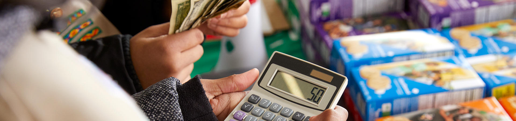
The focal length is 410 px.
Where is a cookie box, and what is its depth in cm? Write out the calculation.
Location: (388, 48)
Edges: (330, 56), (452, 44)
Apparent size = sqrt((452 - 330)^2 + (56 - 44)^2) = 123 px
Real size ≈ 16.9 cm
Depth = focal length * real size / apparent size = 410 * 16.9 / 123 = 56.3 cm
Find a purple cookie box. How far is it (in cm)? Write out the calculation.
Location: (328, 41)
Edges: (313, 45), (406, 13)
Apparent size = sqrt((406 - 313)^2 + (45 - 13)^2) = 98 px
Real size ≈ 15.7 cm
Depth = focal length * real size / apparent size = 410 * 15.7 / 98 = 65.7 cm
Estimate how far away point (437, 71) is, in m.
0.517
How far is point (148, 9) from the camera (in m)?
0.465
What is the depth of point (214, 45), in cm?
78.8
